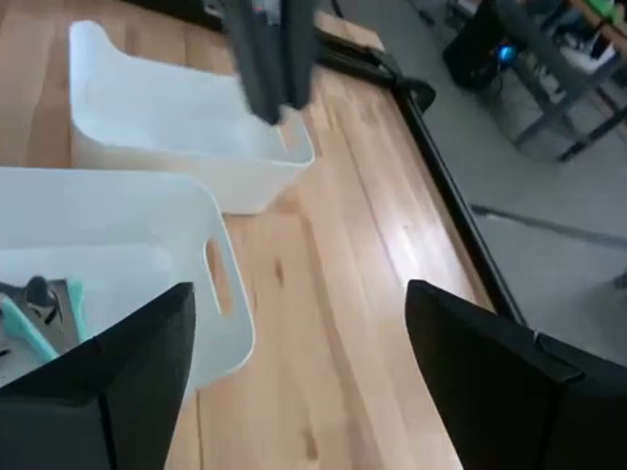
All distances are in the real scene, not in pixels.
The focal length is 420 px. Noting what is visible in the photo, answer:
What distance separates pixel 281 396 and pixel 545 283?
2368mm

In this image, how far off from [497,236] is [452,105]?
1.179 meters

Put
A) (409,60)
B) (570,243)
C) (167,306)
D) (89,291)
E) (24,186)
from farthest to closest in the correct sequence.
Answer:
(409,60)
(570,243)
(89,291)
(24,186)
(167,306)

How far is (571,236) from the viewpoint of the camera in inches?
110.33

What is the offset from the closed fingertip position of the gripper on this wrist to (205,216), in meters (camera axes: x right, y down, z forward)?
(-0.075, -0.031, 0.181)

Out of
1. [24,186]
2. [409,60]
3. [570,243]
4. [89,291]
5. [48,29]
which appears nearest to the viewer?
[24,186]

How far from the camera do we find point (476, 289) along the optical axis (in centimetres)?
51.8

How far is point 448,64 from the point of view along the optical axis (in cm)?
347.7

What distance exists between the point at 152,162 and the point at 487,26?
3.567 m

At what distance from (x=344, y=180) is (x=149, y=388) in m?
0.450

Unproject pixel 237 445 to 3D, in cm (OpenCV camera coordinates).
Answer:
(-5.2, 14.2, 28.2)

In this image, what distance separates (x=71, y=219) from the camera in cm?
26.8

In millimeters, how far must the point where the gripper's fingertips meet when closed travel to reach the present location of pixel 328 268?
308

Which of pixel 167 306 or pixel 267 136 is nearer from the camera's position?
pixel 167 306

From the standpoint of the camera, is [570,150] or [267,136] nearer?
[267,136]

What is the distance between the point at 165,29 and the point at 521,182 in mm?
2865

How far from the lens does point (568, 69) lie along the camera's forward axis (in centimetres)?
301.9

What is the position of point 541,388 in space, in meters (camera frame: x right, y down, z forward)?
(0.033, 0.022, 0.065)

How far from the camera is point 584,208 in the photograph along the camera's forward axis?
124.02 inches

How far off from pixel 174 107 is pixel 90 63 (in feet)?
0.300

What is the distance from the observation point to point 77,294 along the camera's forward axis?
0.811 ft

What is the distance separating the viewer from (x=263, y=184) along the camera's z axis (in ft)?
1.200

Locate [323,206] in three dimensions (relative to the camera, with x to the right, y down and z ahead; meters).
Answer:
(0.009, -0.030, 0.464)

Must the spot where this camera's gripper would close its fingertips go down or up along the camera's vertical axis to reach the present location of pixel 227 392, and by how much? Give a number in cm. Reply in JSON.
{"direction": "down", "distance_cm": 9.4}

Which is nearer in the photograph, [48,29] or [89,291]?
[89,291]

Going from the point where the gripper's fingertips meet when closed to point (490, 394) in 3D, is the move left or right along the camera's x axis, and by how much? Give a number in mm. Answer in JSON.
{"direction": "right", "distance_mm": 31}

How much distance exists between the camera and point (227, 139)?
44.4 centimetres
